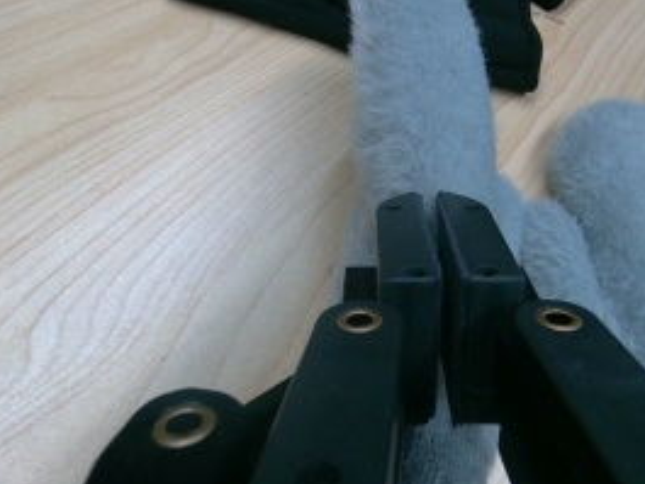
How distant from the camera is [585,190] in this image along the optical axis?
20.3 cm

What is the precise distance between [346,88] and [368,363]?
19.2 cm

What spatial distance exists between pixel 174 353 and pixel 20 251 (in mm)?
59

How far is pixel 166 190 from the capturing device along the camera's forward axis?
199 millimetres

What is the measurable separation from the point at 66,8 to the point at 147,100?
0.193 feet

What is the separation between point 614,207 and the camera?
194 mm

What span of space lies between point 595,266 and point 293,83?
14.8cm

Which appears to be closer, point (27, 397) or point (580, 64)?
point (27, 397)

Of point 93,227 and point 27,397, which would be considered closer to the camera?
point 27,397

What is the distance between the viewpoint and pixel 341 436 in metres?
0.056

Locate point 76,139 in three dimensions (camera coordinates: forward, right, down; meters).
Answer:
(0.205, -0.088, -0.037)

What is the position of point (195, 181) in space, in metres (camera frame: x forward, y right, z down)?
(0.203, -0.046, -0.022)

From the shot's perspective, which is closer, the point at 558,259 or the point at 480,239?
the point at 480,239

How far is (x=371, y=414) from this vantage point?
0.059 metres

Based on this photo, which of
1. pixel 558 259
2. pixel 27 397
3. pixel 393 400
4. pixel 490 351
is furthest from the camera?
pixel 558 259

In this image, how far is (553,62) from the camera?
0.916ft

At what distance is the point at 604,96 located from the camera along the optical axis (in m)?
0.272

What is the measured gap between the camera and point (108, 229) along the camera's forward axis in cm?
18.8

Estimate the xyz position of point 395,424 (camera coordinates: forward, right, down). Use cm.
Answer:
(5.9, 0.8, 2.1)

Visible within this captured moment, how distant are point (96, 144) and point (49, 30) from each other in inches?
2.44

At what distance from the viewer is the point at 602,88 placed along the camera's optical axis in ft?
0.901

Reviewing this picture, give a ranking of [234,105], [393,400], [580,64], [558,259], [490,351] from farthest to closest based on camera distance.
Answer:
[580,64], [234,105], [558,259], [490,351], [393,400]
